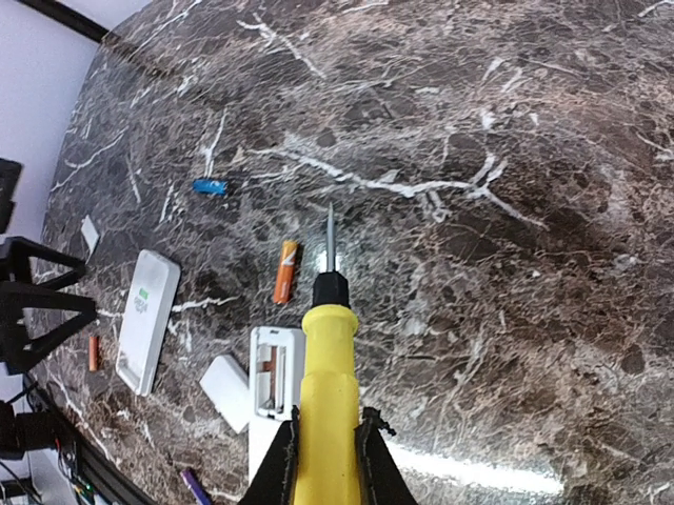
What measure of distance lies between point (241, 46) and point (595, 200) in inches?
13.38

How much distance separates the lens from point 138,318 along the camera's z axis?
303 mm

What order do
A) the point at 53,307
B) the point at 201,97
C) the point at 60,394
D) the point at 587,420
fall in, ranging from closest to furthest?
the point at 587,420
the point at 53,307
the point at 201,97
the point at 60,394

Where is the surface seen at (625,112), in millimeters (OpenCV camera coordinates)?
(184, -87, 158)

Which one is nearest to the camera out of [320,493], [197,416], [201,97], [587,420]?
[320,493]

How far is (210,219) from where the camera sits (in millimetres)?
299

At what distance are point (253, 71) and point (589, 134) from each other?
28.3cm

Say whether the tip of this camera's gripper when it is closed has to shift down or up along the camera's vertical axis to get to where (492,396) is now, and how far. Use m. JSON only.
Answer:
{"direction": "down", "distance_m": 0.029}

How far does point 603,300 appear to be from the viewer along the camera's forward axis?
15.6 centimetres

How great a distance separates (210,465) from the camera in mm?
263

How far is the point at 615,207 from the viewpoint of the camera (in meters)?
0.159

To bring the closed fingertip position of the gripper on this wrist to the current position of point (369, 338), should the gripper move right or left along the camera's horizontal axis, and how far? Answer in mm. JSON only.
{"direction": "right", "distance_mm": 26}

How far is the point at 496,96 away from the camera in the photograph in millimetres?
200

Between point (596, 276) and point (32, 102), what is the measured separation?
870 millimetres

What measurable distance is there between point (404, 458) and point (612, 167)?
0.705 feet

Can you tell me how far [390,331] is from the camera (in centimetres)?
21.2

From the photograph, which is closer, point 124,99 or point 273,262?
point 273,262

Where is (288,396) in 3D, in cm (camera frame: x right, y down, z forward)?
(-2.5, 9.0, 21.4)

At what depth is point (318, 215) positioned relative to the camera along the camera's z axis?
0.248 metres

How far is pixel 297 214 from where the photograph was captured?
256mm

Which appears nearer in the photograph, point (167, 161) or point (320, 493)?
point (320, 493)

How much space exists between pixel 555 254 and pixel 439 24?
185 millimetres

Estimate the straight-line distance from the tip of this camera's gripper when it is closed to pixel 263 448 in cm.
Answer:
15.3

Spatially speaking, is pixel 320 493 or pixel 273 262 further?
pixel 273 262

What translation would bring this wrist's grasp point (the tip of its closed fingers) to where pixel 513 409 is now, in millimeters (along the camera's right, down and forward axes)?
(104, 36, 77)

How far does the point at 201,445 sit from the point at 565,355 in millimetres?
284

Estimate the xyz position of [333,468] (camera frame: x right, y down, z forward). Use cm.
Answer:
(0.1, 4.7, 6.9)
